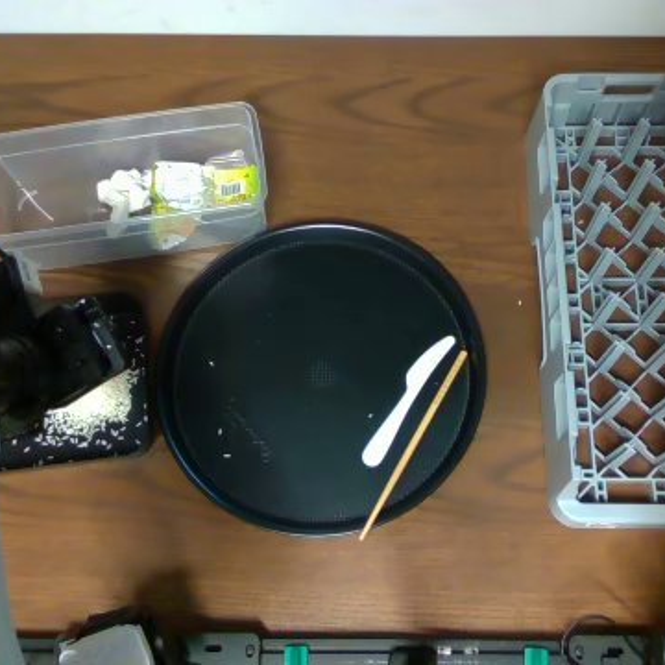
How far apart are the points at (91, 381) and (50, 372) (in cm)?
3.5
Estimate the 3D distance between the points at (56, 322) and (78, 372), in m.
0.04
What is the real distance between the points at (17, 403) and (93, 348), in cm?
6.9
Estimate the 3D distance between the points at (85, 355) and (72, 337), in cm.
1.8
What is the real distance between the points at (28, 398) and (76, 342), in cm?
5.7
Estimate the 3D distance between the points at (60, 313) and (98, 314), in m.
0.03
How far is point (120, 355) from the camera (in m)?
0.67
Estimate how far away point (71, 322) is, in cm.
65.3
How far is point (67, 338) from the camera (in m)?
0.65
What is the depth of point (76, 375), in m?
0.65
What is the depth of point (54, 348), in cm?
64.5
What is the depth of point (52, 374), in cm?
63.6
